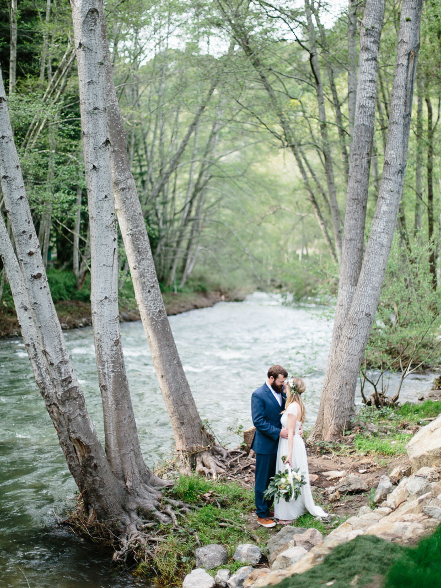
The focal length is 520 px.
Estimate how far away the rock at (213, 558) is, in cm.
476.6
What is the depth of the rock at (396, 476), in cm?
564.1
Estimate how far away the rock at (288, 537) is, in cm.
487.9
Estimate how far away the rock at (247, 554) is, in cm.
473.0
